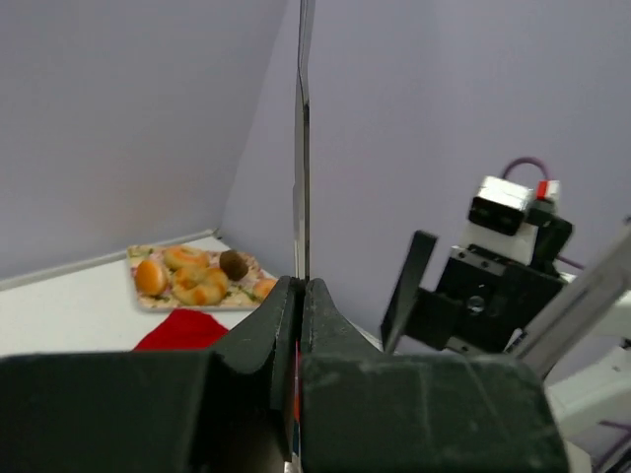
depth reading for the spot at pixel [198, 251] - 0.864 m
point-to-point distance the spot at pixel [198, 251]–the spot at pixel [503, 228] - 0.695 m
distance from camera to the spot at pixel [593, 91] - 0.650 m
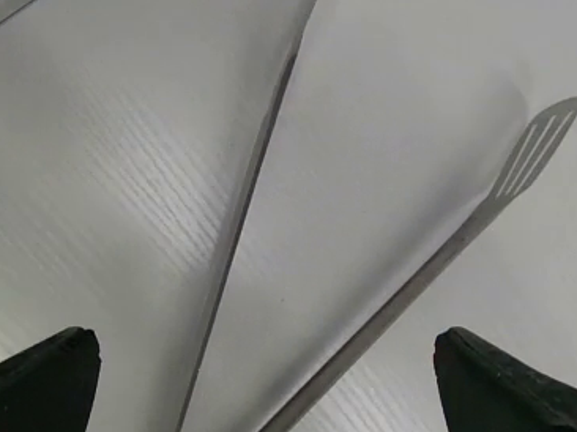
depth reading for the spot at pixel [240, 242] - 0.270 m
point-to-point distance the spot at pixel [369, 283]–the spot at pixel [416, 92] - 0.092 m
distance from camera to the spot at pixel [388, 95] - 0.291 m
